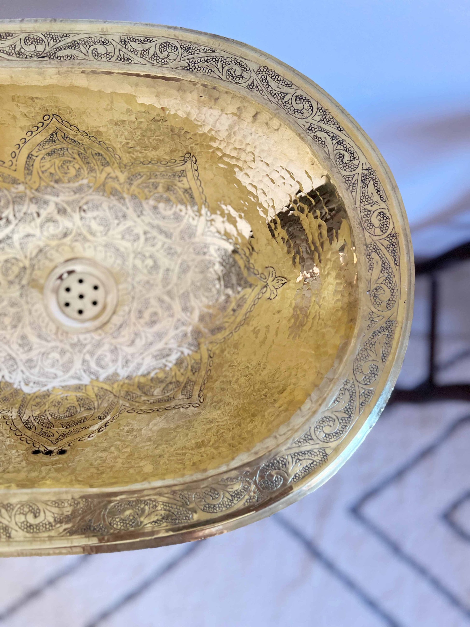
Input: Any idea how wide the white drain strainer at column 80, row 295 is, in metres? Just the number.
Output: 0.058
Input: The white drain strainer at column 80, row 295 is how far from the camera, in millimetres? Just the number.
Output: 569
